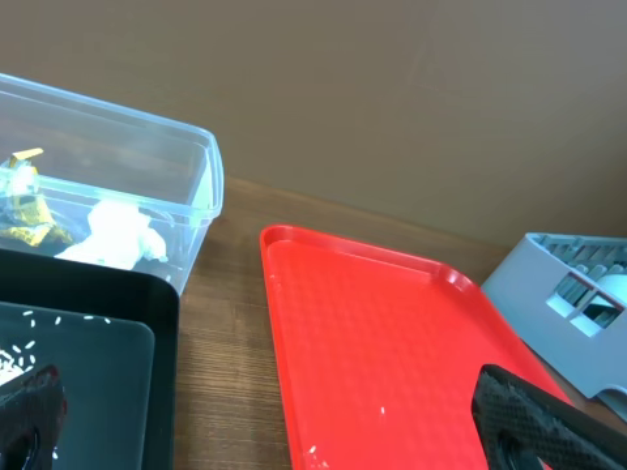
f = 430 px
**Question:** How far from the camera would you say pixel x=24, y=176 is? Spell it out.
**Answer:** two hundred sixty-two millimetres

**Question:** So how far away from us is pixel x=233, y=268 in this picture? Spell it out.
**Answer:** four hundred twenty-two millimetres

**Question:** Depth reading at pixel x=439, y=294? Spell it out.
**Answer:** five hundred forty millimetres

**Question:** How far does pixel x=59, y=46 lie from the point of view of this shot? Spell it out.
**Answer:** four hundred sixty-seven millimetres

